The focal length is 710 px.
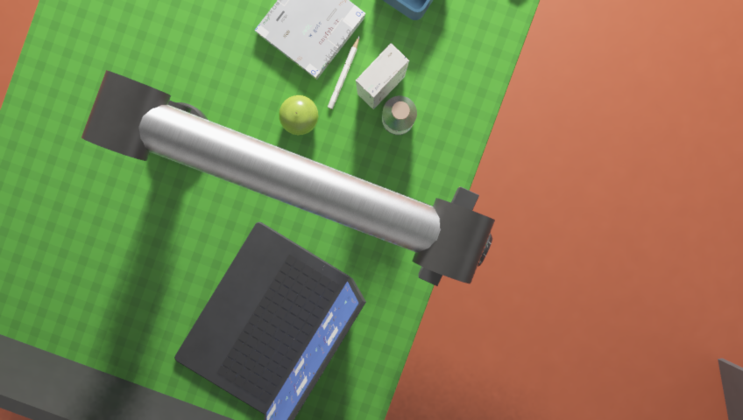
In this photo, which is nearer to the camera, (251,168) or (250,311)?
(251,168)

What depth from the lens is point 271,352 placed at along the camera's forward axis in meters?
1.345

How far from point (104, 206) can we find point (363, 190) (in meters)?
0.682

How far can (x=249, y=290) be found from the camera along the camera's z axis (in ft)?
4.407

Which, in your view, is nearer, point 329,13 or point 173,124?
point 173,124

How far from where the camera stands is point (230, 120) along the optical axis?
134.8cm

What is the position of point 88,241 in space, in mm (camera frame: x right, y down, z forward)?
(-538, 59, 1354)

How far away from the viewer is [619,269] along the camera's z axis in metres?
2.146

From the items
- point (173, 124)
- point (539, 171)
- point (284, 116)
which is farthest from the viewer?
point (539, 171)

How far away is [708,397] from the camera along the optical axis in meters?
2.154

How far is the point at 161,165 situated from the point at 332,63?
1.240ft

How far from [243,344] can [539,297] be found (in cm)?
109.9

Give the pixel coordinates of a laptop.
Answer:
[272, 324]

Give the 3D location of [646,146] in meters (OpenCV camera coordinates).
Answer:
(0.825, -0.191, 2.138)

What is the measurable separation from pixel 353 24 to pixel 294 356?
63.3cm

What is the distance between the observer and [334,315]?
1.276 m

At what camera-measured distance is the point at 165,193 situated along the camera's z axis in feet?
4.434

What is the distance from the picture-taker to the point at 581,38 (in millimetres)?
2131
